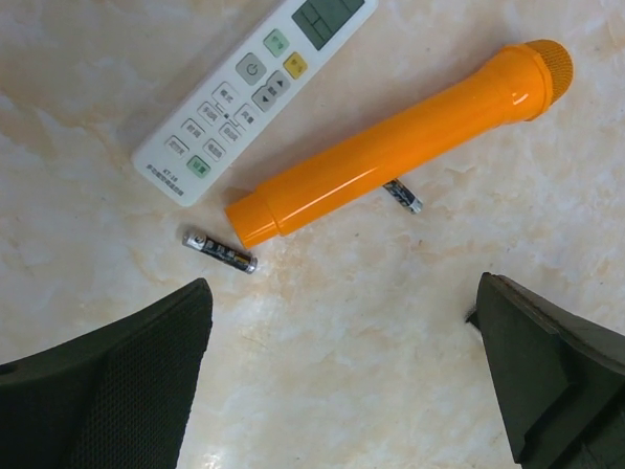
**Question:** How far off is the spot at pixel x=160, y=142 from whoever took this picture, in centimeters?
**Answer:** 21.3

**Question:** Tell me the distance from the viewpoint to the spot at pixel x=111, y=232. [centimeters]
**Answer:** 23.5

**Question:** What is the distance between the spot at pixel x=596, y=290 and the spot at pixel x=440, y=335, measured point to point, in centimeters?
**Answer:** 19.2

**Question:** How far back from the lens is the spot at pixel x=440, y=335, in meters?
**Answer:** 0.348

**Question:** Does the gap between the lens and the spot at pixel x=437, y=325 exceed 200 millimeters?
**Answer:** Yes.

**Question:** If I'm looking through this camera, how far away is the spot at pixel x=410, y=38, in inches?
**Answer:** 10.6

